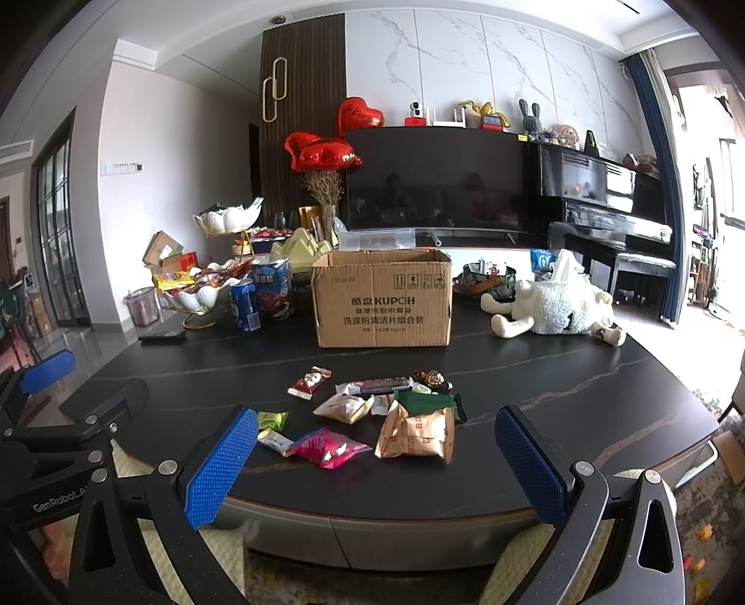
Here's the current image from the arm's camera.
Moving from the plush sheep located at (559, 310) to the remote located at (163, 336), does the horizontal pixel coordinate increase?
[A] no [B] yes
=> [A]
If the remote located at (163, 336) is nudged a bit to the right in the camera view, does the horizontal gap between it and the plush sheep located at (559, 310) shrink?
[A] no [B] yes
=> [B]
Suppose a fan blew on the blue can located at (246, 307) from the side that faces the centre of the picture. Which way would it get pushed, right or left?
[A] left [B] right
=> [A]
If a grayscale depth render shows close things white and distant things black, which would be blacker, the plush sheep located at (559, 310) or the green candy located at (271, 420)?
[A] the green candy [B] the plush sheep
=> [B]
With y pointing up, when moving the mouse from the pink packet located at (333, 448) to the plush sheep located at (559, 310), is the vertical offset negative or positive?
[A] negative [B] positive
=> [B]
